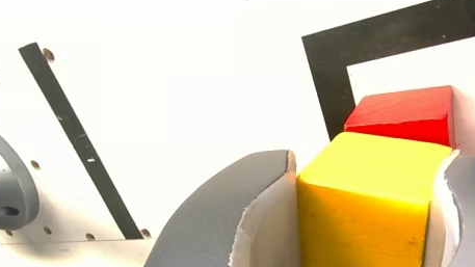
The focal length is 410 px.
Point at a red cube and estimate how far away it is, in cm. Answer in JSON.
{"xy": [406, 115], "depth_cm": 15.8}
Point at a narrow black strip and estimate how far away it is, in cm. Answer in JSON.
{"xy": [80, 150], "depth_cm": 28.7}
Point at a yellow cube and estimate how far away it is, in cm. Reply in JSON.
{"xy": [365, 211], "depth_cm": 10.5}
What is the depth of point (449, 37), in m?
0.17
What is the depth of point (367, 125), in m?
0.16
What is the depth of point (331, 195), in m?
0.11
